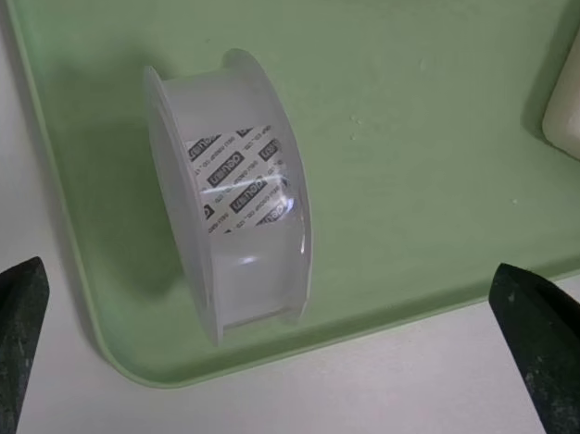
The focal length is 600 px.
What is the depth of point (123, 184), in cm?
27.3
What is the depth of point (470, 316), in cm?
31.7
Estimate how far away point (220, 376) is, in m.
0.285
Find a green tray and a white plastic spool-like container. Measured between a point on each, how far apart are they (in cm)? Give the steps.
Green tray: at (410, 55), depth ≈ 29.3 cm
White plastic spool-like container: at (220, 134), depth ≈ 18.3 cm
Offset in the image plane ≈ 11.6 cm
Depth offset = 29.3 - 18.3 = 11.0 cm
Distance = sqrt(offset in the image plane^2 + depth offset^2) = sqrt(11.6^2 + 11.0^2) = 16.0 cm
